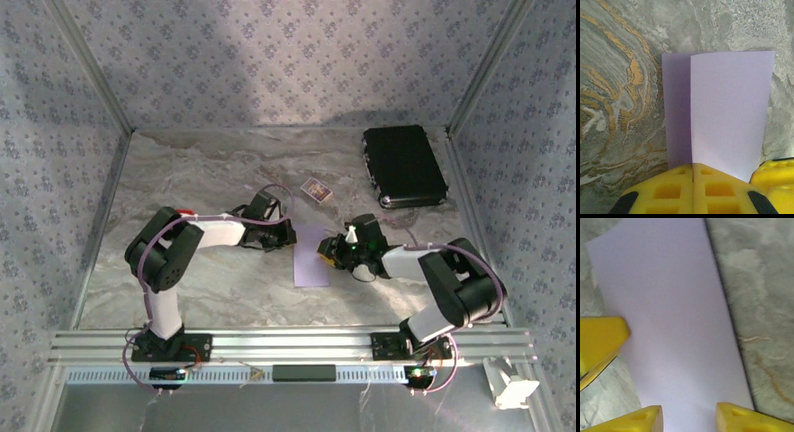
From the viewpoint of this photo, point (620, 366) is twenty-one centimetres away.
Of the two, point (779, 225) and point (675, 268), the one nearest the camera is point (779, 225).
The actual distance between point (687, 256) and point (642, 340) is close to seven centimetres.
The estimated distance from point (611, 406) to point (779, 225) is thirty centimetres.
